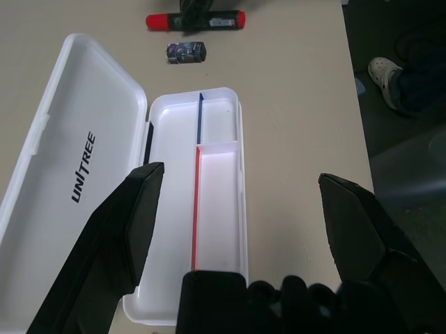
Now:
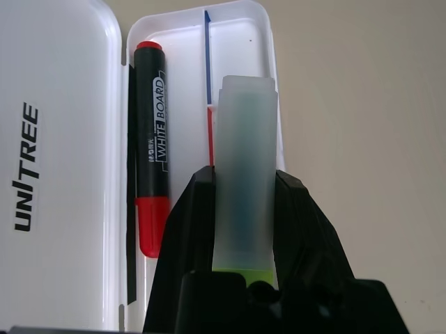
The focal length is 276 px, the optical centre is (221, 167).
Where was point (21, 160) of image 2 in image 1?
[82, 161]
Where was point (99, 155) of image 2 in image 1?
[123, 172]
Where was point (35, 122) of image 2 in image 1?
[92, 143]
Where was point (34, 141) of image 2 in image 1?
[90, 153]
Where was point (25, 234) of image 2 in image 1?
[76, 203]
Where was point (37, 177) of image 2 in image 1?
[87, 173]
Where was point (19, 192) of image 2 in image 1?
[77, 178]
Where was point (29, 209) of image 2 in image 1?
[80, 190]
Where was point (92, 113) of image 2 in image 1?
[123, 146]
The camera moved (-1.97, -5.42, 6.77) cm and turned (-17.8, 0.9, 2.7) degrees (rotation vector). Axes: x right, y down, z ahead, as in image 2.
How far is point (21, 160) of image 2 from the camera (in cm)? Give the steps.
Same point in image 1: (82, 161)
Lens distortion: small
With the camera's turn undone = (82, 161) rotated by (17.8, -0.9, -2.7) degrees = (67, 79)
Disparity in y = 79 - 160 = -81 px
Pixels from centre = 79 - 167 = -88 px
Depth = (focal length * move down - pixels from centre * move ahead) / disparity = (276 * (-5.42) - (-88) * 6.77) / (-81) = (-1495.92 - (-595.76)) / (-81) = -900.16 / (-81) = 11.1 cm
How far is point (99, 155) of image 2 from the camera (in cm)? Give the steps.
Same point in image 1: (123, 172)
Lens distortion: small
With the camera's turn undone = (123, 172) rotated by (17.8, -0.9, -2.7) degrees = (112, 89)
Disparity in y = 89 - 155 = -66 px
Pixels from centre = 89 - 167 = -78 px
Depth = (focal length * move down - pixels from centre * move ahead) / disparity = (276 * (-5.42) - (-78) * 6.77) / (-66) = (-1495.92 - (-528.06)) / (-66) = -967.86 / (-66) = 14.7 cm
